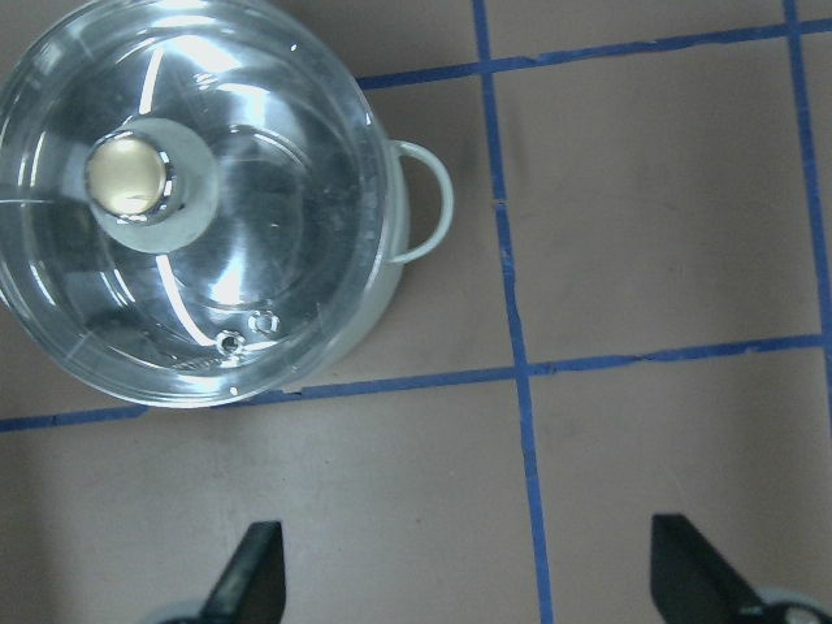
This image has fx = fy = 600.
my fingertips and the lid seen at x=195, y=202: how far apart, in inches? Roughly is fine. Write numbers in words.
Nine inches
